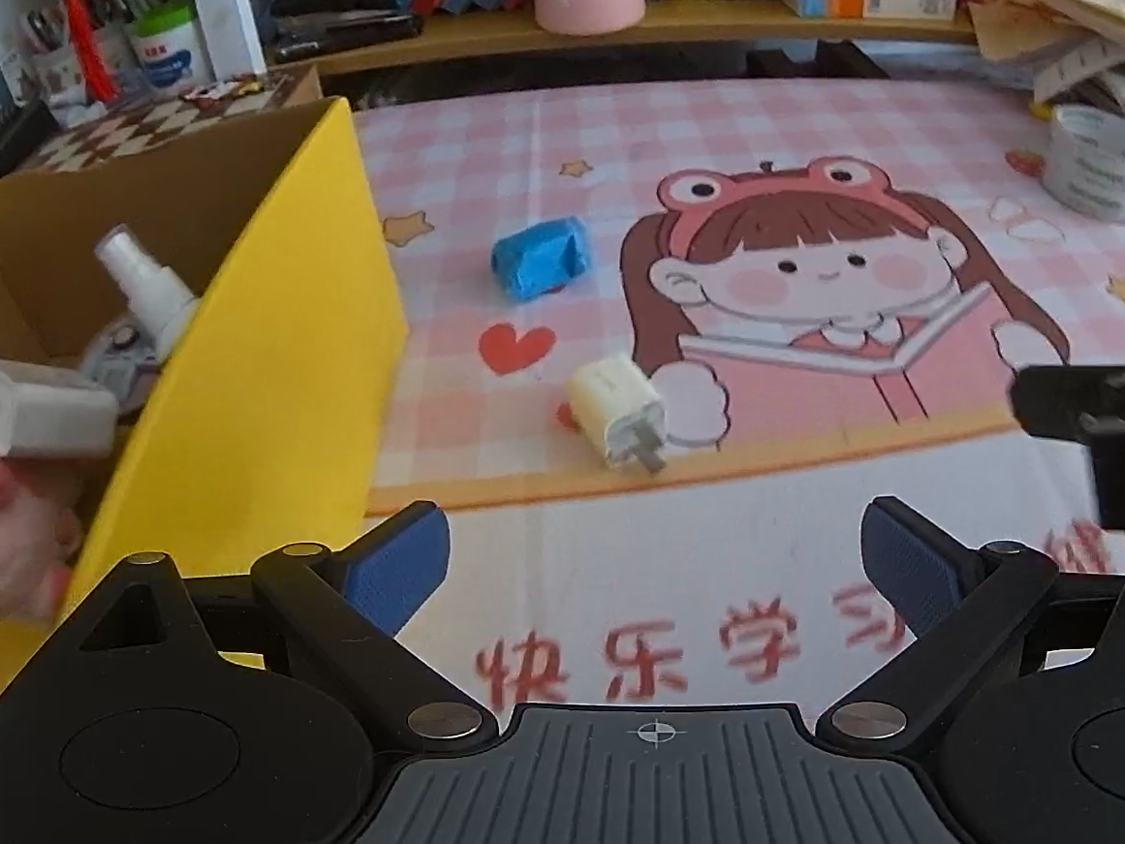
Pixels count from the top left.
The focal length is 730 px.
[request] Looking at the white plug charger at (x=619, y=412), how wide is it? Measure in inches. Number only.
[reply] 1.2
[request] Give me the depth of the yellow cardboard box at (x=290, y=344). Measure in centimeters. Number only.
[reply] 19.3
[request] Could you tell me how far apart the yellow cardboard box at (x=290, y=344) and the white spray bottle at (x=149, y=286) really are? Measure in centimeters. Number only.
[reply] 7.0
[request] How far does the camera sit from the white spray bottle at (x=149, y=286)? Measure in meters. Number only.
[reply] 0.204
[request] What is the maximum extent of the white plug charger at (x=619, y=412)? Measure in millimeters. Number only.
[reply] 46
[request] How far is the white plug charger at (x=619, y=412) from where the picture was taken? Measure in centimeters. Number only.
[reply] 24.7
